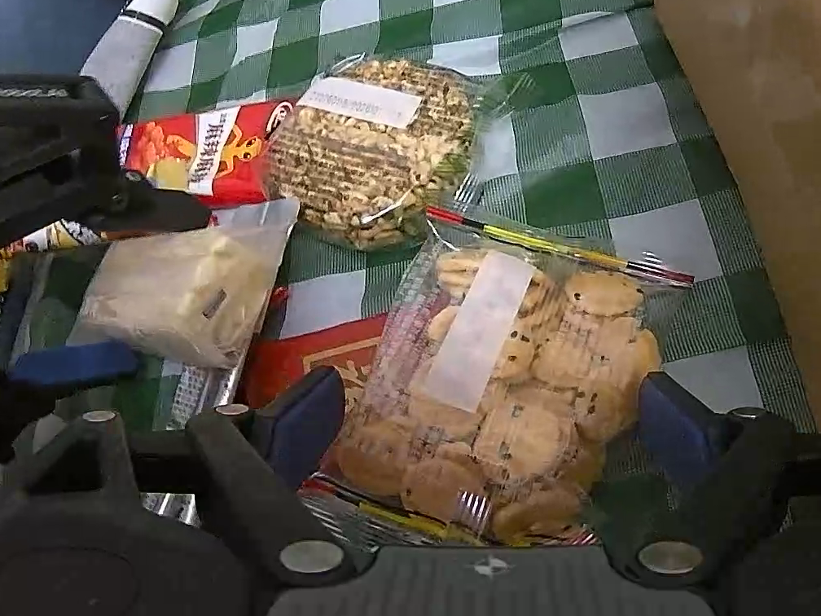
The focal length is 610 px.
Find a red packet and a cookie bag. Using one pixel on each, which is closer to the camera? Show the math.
Red packet: pixel (210, 156), depth ≈ 26.6 cm
Cookie bag: pixel (377, 141), depth ≈ 22.2 cm
Depths: 22.2 < 26.6
Closer: cookie bag
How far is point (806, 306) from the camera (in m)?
0.15
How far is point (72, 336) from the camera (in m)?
0.22
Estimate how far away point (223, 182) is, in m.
0.25
